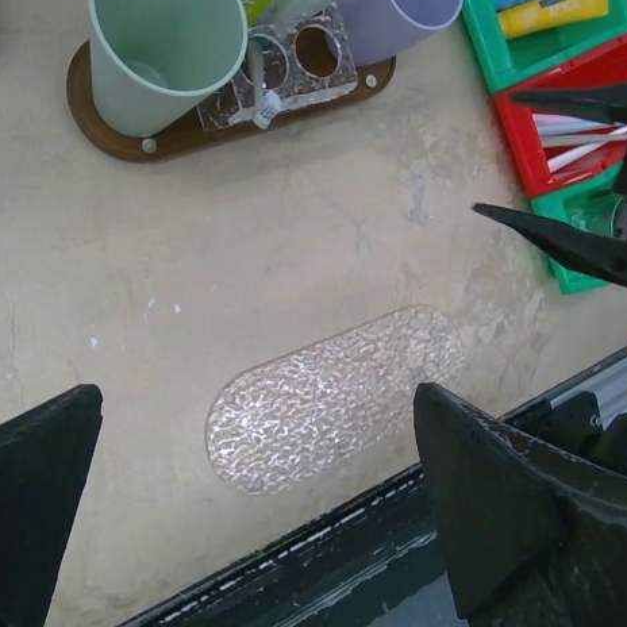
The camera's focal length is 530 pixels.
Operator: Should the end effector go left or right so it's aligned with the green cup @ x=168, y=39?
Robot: left
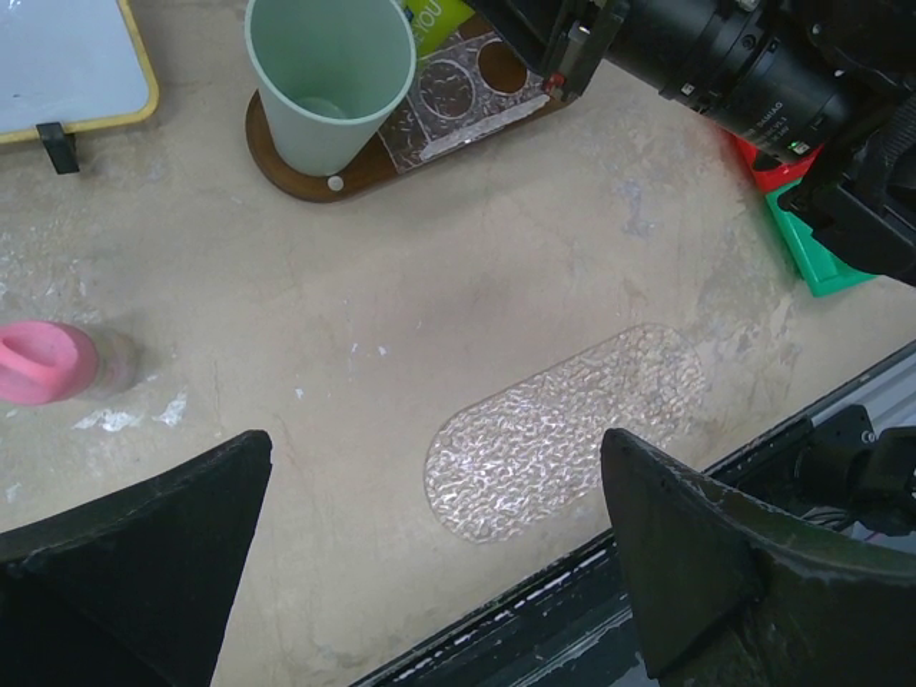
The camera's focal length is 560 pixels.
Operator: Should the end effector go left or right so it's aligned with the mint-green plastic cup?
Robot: left
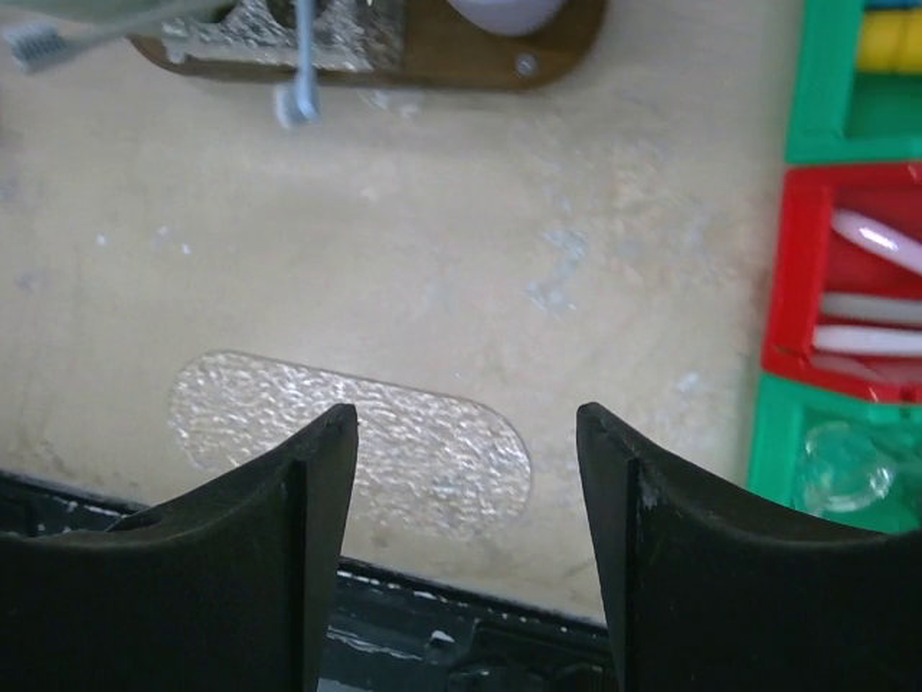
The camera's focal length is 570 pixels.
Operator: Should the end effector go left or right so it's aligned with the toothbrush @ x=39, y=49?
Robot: left
